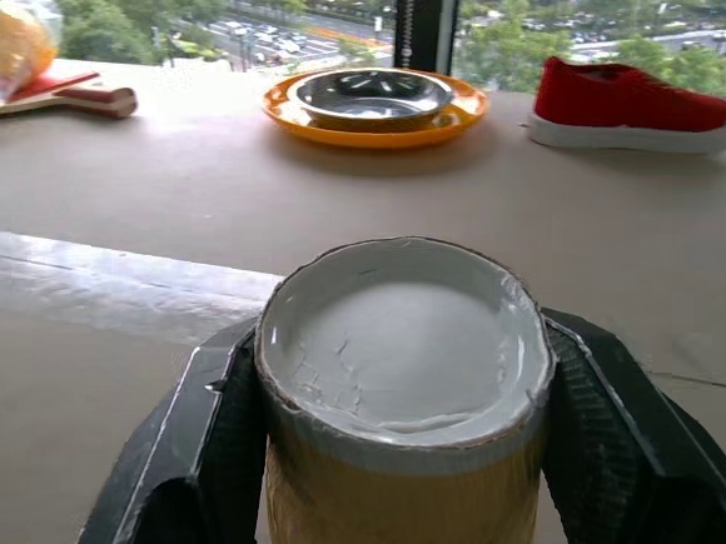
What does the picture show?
A black gripper holds a brown cylinder with a pale, recessed top, with a metal bowl on an orange plate, a red shoe and a paddle-like object near a window behind it.

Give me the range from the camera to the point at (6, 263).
Looks like 10.1 in.

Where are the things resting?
On a greyish-beige surface by a window.

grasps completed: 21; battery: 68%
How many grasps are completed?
21 grasps have been completed.

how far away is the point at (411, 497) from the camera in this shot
That's 2.7 in.

